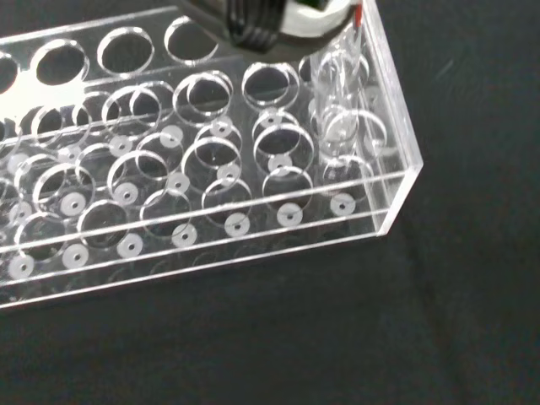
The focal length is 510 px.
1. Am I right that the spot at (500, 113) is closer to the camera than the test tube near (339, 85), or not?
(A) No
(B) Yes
(A)
